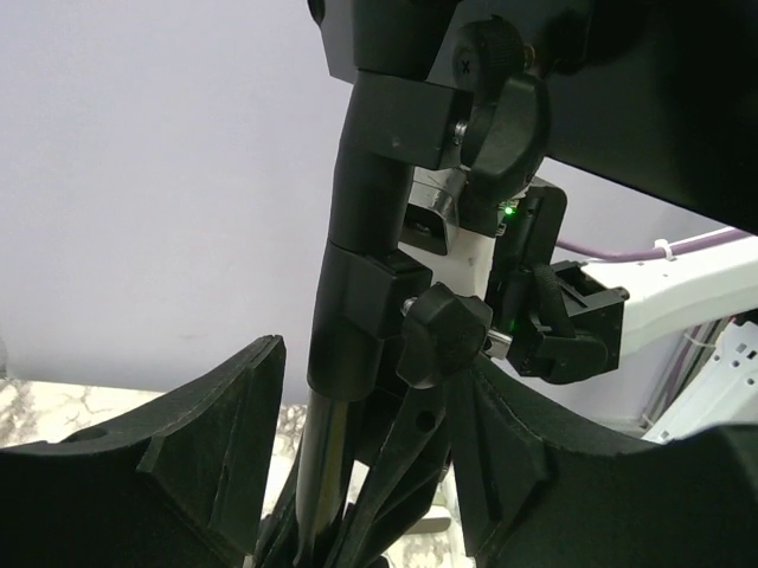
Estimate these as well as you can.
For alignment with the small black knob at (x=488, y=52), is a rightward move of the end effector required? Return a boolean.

True

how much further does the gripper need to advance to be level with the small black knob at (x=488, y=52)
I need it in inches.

1.1in.

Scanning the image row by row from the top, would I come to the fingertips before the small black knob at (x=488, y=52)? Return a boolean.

False.

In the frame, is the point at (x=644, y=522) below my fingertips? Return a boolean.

True.

